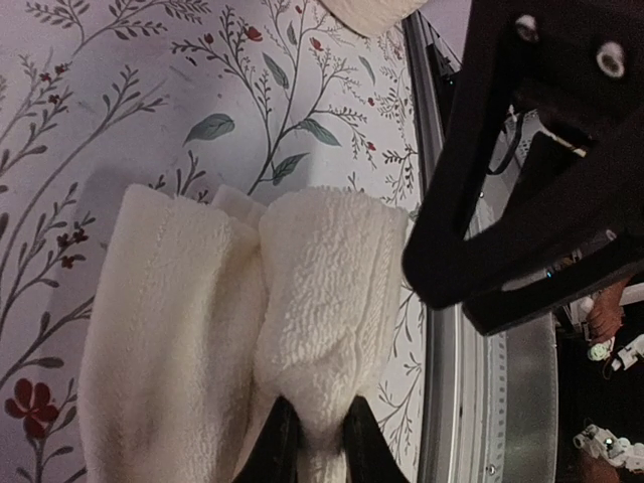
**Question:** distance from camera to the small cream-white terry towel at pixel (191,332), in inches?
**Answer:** 3.0

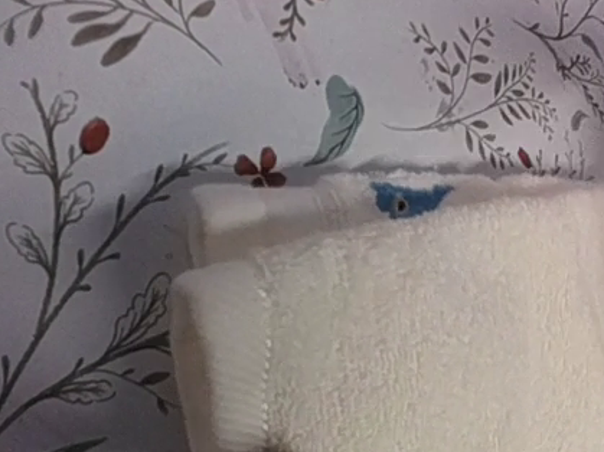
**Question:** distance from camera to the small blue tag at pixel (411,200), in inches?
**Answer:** 5.2

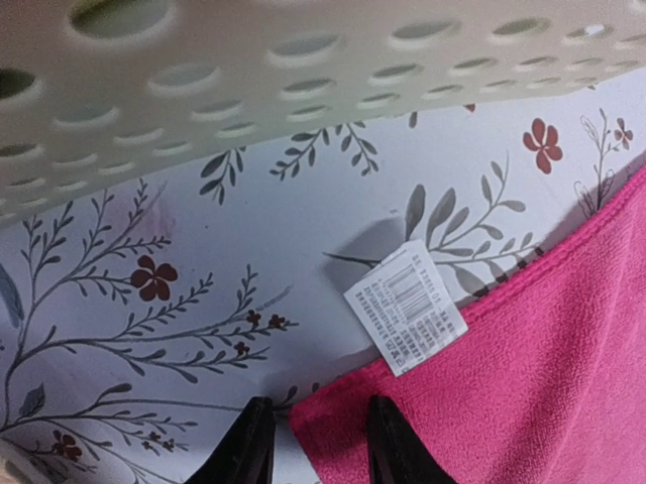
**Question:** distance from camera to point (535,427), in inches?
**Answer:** 3.6

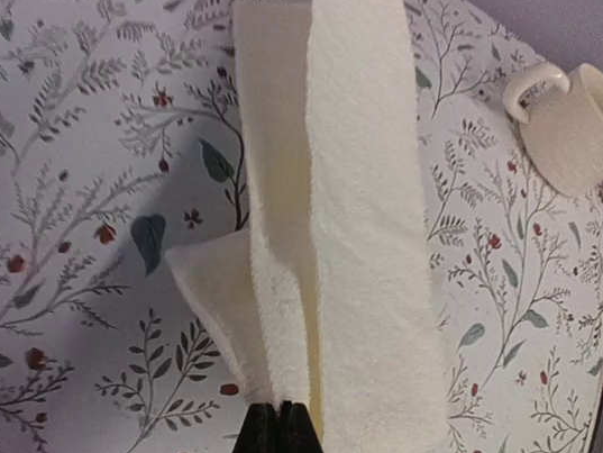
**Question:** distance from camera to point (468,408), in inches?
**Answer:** 8.0

